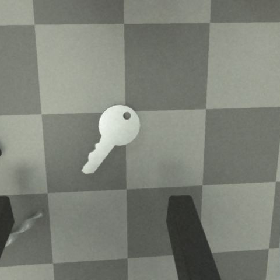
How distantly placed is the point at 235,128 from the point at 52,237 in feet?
0.38

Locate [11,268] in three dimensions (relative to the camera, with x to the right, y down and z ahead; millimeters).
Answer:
(-72, 72, 161)

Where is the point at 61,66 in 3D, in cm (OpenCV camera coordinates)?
(-3.8, -3.6, 14.2)

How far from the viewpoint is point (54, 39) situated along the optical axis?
0.14m

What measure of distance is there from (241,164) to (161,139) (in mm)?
48

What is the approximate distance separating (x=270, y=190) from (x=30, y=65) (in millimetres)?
147

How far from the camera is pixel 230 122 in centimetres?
16.2

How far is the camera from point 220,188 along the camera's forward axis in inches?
6.69

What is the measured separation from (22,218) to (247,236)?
129 mm

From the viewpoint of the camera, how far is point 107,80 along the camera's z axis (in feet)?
0.48

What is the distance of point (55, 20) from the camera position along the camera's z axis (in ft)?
0.45

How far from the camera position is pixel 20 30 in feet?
0.45

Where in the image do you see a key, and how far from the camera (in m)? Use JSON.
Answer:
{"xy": [112, 134], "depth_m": 0.150}

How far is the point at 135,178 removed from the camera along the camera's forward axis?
0.16m

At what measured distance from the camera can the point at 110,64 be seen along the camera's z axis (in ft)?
0.48
